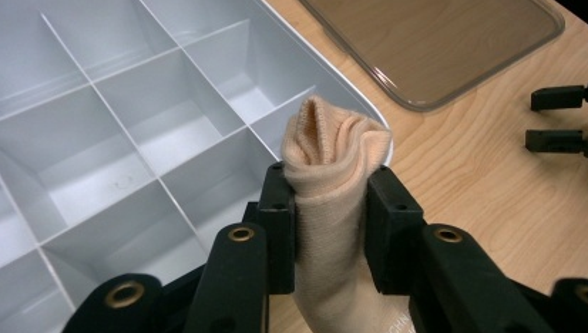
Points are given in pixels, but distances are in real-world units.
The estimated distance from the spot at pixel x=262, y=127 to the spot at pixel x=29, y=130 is 14.1 cm.
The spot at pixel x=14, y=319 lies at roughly 17.6 cm from the camera.
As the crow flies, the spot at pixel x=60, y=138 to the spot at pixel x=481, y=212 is 32.3 cm.
